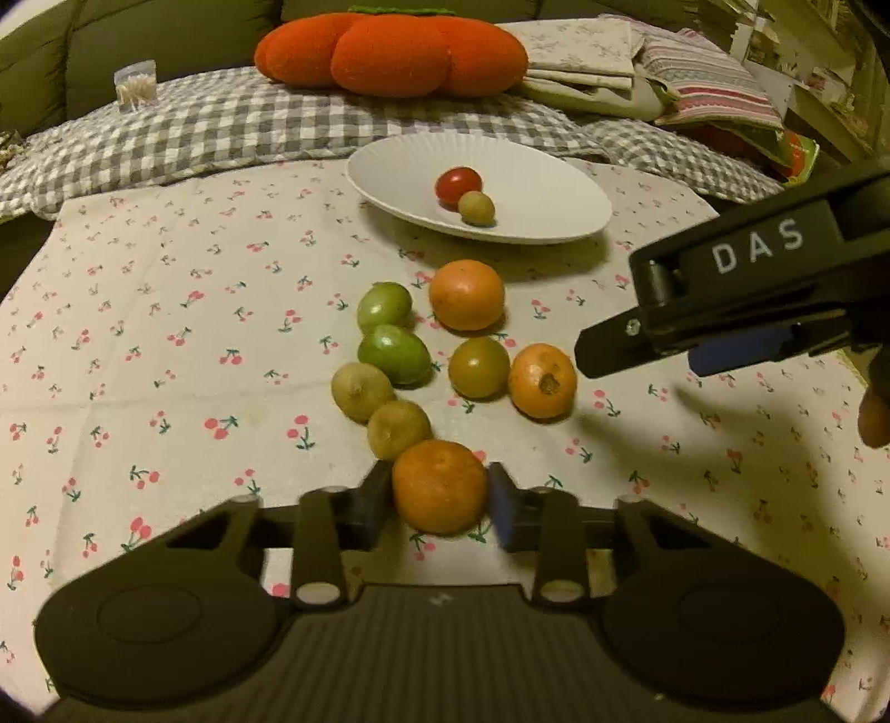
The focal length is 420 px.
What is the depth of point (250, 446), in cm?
17.0
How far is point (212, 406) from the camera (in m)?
0.180
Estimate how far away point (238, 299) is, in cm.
23.2
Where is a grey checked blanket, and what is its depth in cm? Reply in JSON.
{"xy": [223, 134], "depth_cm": 33.8}
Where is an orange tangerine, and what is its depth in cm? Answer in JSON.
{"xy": [440, 488], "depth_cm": 13.0}
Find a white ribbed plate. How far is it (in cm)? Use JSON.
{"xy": [557, 184], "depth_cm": 33.4}
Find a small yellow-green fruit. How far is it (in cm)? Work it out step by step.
Pixel: (476, 207)
Opposite edges: (456, 210), (495, 208)
Size in the image = √((495 − 456)² + (210 − 208)²) = 39 px
Physical size ≈ 2.9 cm
Distance from the camera = focal length × physical size ÷ size in the image = 420 × 2.9 ÷ 39 = 31.2 cm
